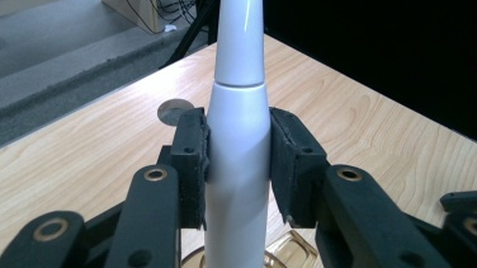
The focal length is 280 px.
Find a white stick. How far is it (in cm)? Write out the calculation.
Location: (239, 112)
Endpoints: (208, 114), (269, 116)
Apparent size = √((269 - 208)² + (116 - 114)²) = 61 px
True size ≈ 2.1 cm
Distance from the camera = focal length · true size / apparent size = 280 · 2.1 / 61 = 9.6 cm
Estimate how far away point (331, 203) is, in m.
0.066
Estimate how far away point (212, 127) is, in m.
0.094
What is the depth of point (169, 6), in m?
1.799
